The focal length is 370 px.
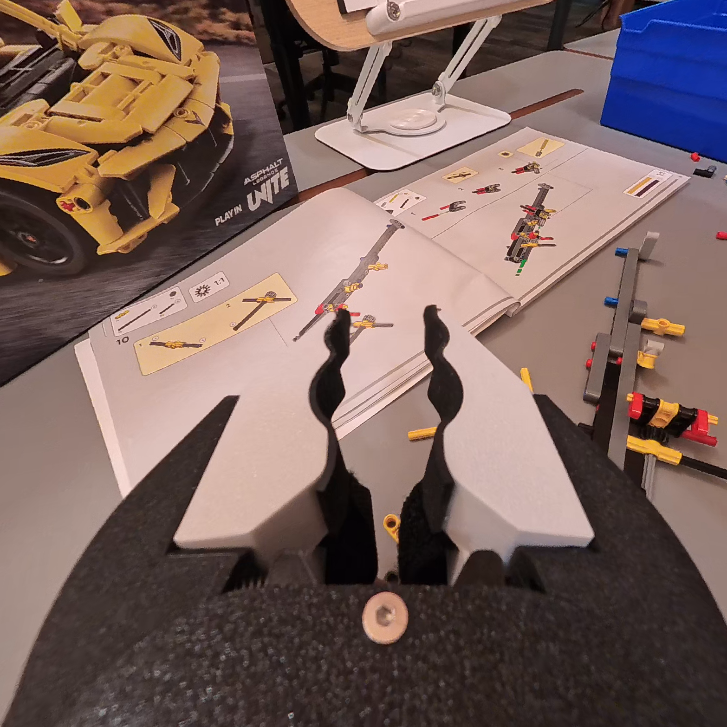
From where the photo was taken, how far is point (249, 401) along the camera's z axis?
0.095 meters

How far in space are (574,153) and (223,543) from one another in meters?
0.493

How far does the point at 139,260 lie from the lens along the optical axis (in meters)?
0.305

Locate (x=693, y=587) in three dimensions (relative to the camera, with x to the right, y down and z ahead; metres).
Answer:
(0.050, 0.034, 0.053)

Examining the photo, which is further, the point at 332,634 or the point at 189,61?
the point at 189,61

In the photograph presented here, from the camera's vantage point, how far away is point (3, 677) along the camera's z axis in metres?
0.170

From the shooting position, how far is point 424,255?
287 mm

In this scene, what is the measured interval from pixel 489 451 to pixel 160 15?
1.111 ft

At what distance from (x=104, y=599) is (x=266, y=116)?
377 mm

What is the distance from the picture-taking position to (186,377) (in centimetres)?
26.0

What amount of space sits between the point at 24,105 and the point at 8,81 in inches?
0.44

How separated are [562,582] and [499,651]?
0.017m

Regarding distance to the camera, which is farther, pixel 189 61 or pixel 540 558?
pixel 189 61

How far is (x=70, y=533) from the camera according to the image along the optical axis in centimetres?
20.4

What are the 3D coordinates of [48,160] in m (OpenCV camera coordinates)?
(-0.189, -0.123, 0.241)

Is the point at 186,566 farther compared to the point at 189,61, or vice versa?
the point at 189,61

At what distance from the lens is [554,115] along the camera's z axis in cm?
46.9

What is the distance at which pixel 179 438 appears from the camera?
9.11 inches

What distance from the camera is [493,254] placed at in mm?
296

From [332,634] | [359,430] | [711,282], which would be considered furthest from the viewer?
[711,282]

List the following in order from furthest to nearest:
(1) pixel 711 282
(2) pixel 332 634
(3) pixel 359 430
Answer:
(1) pixel 711 282, (3) pixel 359 430, (2) pixel 332 634

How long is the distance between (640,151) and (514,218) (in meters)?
0.210

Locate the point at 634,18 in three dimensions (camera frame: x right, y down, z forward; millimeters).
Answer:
(290, -368, 371)
